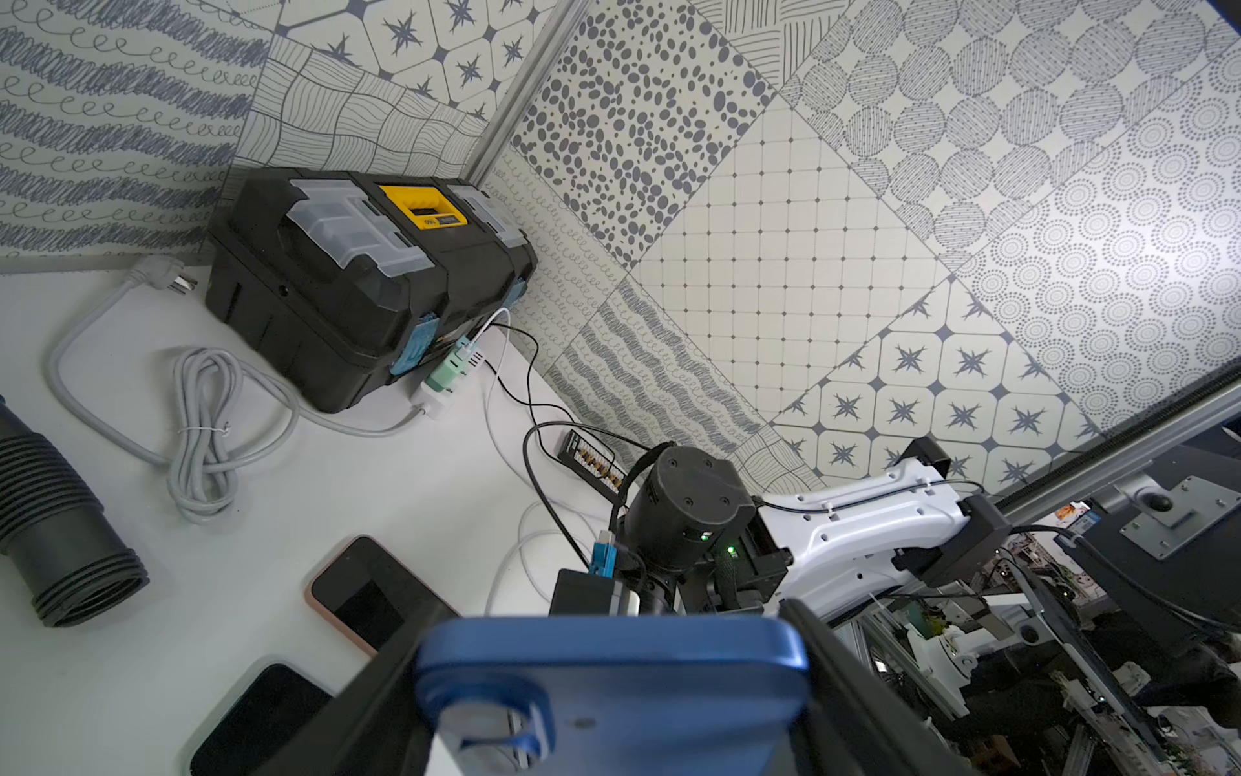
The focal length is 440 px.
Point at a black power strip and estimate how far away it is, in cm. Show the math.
Position in the image: (579, 454)
Opposite edges: (564, 442), (618, 487)
Size in the image = √((618 - 564)² + (487 - 442)²) = 70 px
True size ≈ 12.3 cm
Depth = focal length · true size / size in the image = 440 · 12.3 / 70 = 77.3 cm
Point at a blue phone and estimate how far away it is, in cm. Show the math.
Position in the image: (605, 696)
Opposite edges: (415, 695), (807, 695)
Size in the image = 807 - 415 = 392 px
True size ≈ 6.8 cm
Depth = focal length · true size / size in the image = 440 · 6.8 / 392 = 7.6 cm
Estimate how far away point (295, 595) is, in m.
0.379
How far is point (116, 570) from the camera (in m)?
0.288
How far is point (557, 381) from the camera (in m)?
0.912
